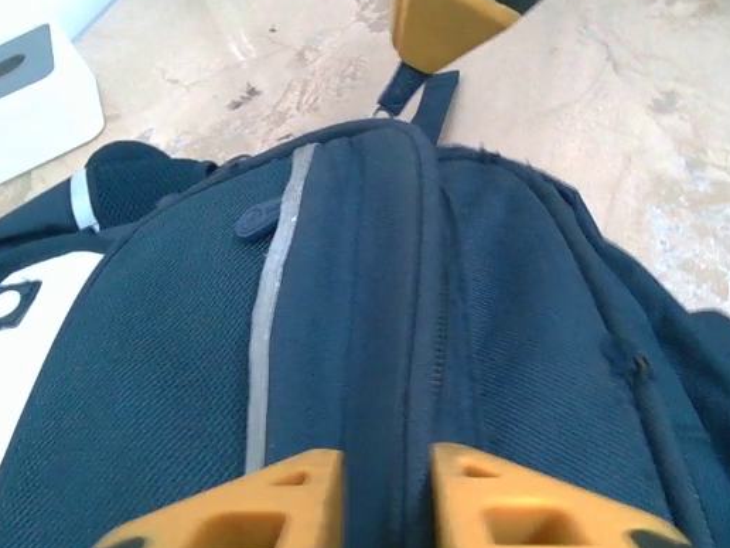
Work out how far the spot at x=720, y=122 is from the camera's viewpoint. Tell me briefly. Close to 31.2 centimetres.
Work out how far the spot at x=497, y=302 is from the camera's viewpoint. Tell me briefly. Close to 14.8 centimetres.
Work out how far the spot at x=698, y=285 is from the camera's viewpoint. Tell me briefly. Close to 25.7 centimetres.
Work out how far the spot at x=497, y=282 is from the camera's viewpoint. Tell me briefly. Close to 15.3 centimetres.
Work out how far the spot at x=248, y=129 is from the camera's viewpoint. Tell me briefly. Close to 42.4 centimetres.
